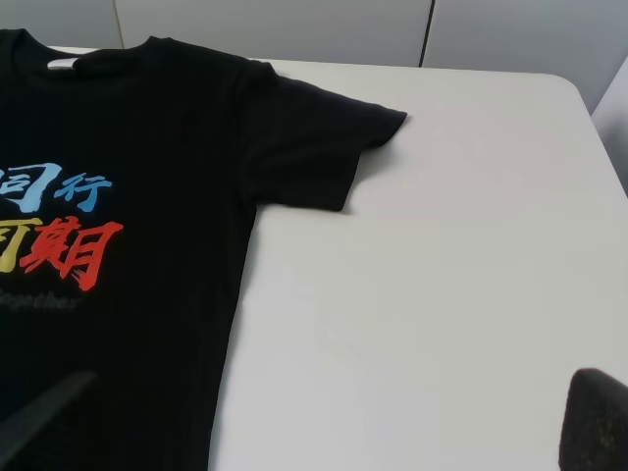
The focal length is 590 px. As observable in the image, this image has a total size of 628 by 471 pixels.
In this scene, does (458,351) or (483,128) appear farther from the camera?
(483,128)

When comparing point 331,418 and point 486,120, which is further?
point 486,120

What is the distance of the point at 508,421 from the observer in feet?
1.278

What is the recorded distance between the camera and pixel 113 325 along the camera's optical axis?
0.419 metres

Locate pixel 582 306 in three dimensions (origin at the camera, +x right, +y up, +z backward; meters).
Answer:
(0.205, -0.051, -0.452)

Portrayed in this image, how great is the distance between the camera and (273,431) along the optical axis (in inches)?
14.82

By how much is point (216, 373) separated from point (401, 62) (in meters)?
0.534

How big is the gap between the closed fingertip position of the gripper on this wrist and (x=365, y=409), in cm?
28.3

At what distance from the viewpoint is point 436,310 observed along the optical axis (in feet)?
1.451

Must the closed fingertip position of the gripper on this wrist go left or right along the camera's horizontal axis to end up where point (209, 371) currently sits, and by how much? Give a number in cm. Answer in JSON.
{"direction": "left", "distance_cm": 7.3}

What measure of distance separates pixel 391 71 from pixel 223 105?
0.638ft

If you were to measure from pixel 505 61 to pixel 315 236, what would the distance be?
44.3 centimetres

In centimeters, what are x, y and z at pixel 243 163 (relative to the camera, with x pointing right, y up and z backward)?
(-6.1, 6.8, -53.2)

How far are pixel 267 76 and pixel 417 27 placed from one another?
0.242 m

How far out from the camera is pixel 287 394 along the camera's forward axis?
1.288ft

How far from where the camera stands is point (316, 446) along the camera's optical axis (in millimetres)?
371

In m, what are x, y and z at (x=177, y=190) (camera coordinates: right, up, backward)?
(-0.116, 0.042, -0.510)

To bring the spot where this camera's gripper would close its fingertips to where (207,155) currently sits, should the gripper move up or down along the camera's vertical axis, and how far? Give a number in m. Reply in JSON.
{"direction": "up", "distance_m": 0.107}

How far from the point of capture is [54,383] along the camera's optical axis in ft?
1.278

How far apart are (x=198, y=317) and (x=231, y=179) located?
0.477 ft

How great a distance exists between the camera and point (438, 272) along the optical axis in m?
0.466

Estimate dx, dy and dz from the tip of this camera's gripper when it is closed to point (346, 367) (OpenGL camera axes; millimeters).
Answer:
(20, -58, -288)

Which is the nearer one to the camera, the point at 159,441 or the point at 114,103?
the point at 159,441

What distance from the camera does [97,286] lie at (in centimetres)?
44.0

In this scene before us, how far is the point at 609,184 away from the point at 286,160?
295 mm
